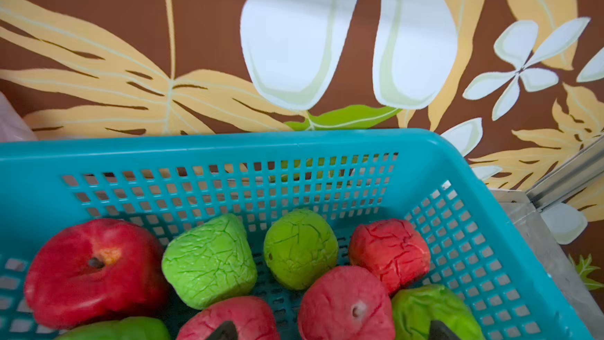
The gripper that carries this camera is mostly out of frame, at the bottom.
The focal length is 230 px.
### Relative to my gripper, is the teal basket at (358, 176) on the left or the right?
Right.

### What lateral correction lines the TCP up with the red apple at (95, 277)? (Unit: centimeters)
14.3 cm to the left.

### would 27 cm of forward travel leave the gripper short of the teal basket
No.

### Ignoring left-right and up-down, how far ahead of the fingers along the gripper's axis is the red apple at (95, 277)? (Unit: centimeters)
About 4.3 cm.

